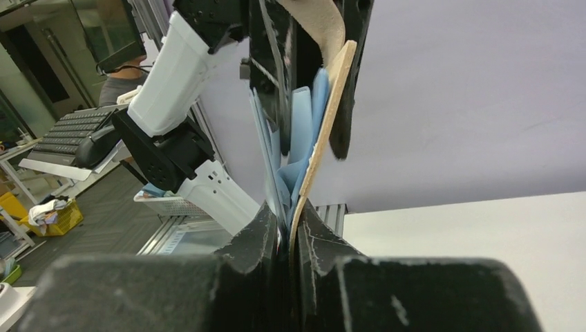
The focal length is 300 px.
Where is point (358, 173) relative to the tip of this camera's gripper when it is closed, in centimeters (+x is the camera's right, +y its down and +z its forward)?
(16.6, -0.2, 58.1)

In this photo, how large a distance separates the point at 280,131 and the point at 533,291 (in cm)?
53.5

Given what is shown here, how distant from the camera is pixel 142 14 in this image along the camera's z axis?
2.012ft

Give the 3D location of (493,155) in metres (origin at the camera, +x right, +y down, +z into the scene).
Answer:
(0.431, -0.025, 0.633)

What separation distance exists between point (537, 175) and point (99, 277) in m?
0.812

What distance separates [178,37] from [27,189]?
475.8 cm

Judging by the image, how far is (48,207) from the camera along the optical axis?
292.6 centimetres

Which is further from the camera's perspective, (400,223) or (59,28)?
(59,28)

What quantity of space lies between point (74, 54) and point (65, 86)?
0.521 metres

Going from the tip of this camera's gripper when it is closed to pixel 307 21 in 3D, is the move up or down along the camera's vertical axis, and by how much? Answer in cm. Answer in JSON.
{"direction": "up", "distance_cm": 8.9}

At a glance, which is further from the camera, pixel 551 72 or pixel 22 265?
pixel 22 265

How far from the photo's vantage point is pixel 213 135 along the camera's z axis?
756 mm

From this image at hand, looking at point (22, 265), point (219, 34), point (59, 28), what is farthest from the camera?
point (59, 28)

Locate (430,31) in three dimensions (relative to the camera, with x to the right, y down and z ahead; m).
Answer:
(0.254, -0.248, 0.544)

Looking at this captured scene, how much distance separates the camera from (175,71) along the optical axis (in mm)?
328

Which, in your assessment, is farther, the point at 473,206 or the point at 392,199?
the point at 392,199

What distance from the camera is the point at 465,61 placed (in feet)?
1.826

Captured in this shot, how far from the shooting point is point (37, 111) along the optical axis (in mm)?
4394

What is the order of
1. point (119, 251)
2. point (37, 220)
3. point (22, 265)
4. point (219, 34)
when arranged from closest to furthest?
point (219, 34) → point (119, 251) → point (22, 265) → point (37, 220)

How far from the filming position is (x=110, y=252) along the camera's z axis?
2.465m

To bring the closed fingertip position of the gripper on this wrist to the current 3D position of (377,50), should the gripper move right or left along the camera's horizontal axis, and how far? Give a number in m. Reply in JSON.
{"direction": "right", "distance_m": 0.170}

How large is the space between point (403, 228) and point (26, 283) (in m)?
3.092

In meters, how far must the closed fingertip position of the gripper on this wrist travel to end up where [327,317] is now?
0.117

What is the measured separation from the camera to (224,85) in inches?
27.21

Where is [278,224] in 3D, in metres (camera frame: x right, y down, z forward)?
(-0.004, 0.020, 0.105)

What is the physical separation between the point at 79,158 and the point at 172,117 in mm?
270

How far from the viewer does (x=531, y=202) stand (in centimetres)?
60.7
